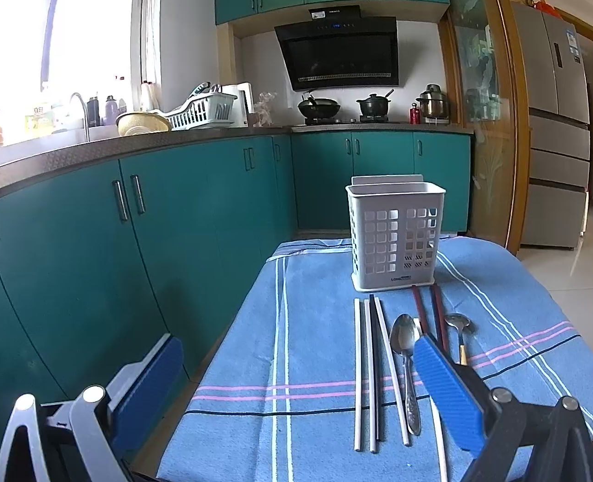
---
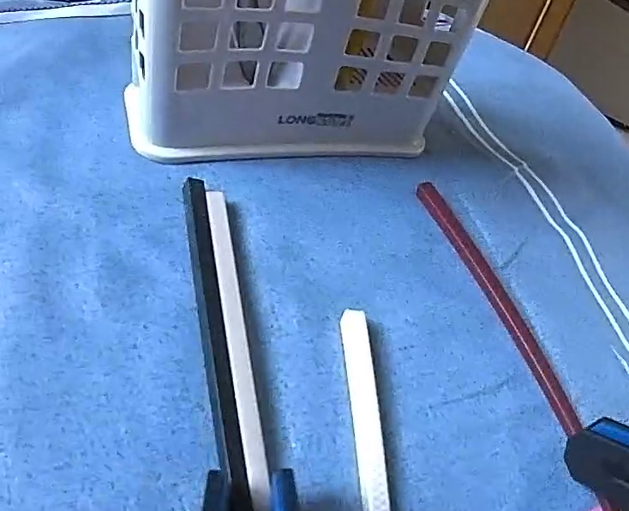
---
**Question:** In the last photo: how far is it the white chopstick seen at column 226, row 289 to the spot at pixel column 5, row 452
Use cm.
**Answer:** 8.4 cm.

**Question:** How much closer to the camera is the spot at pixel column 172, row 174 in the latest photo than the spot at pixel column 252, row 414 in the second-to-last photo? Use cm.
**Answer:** 3.6 cm.

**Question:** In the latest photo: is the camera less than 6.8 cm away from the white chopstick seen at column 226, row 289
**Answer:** No.

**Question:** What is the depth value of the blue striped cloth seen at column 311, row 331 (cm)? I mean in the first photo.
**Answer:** 36.1 cm.

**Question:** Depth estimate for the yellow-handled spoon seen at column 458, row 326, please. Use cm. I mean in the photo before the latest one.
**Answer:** 31.3 cm.

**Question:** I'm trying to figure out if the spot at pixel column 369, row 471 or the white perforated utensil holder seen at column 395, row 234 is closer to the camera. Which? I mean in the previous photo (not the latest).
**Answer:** The spot at pixel column 369, row 471.

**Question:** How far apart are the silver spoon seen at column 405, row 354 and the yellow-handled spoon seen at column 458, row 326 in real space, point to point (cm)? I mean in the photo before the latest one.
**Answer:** 8.9 cm.

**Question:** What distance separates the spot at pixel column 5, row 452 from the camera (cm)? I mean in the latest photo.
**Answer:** 11.3 cm.

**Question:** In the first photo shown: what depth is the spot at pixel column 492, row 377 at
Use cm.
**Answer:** 23.3 cm.

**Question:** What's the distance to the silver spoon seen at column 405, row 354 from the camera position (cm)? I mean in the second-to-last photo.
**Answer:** 29.5 cm.

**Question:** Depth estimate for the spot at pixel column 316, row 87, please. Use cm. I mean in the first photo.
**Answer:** 211.4 cm.

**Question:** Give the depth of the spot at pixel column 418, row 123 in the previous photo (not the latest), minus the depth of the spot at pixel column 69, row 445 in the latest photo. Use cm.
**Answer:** 191.0 cm.

